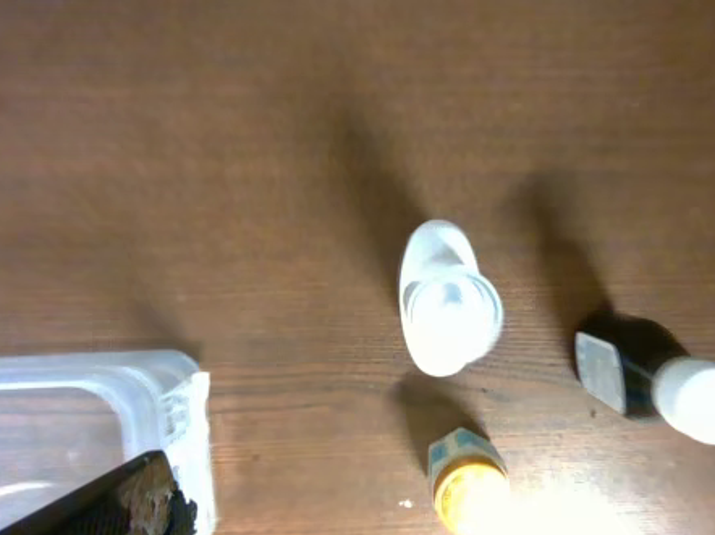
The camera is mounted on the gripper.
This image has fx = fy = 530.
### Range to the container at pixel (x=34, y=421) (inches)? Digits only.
11.4

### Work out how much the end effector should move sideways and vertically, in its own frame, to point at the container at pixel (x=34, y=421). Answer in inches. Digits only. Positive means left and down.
[8.7, 4.6]

